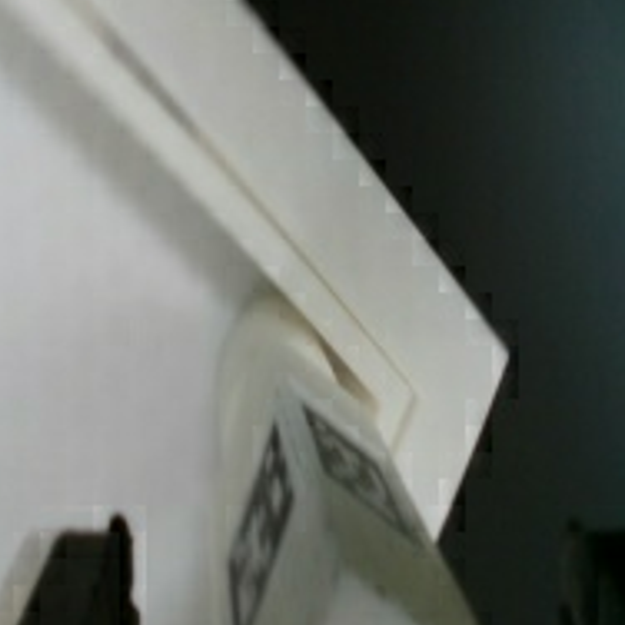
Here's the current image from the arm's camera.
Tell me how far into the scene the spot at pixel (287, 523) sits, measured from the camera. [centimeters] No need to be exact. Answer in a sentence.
The spot at pixel (287, 523) appears at a camera distance of 9 centimetres.
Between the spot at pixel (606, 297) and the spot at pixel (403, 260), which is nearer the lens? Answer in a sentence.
Looking at the spot at pixel (403, 260) and the spot at pixel (606, 297), what sits nearer the lens is the spot at pixel (403, 260).
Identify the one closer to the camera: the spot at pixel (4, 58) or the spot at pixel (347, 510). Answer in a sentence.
Weighing the spot at pixel (4, 58) against the spot at pixel (347, 510) for camera distance, the nearer is the spot at pixel (347, 510).
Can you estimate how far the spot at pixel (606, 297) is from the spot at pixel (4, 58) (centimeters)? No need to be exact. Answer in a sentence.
The actual distance between the spot at pixel (4, 58) and the spot at pixel (606, 297) is close to 19 centimetres.
